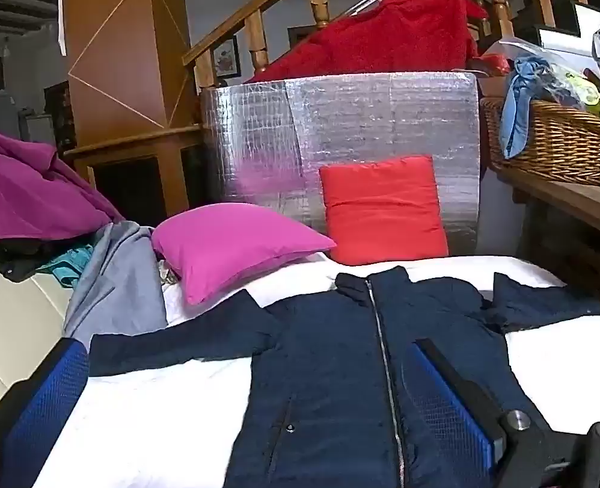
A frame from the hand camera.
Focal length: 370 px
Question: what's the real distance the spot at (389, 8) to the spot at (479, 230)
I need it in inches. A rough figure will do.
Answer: 36 inches

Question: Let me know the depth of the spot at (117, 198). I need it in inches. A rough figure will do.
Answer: 48 inches

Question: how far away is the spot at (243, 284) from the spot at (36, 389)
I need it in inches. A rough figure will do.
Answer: 35 inches

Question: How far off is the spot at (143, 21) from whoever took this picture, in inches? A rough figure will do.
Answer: 39 inches

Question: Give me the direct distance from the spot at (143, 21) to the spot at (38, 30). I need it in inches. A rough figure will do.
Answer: 177 inches

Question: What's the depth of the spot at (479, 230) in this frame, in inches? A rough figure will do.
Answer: 54 inches

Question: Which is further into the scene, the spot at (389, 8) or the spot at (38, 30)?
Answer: The spot at (38, 30)

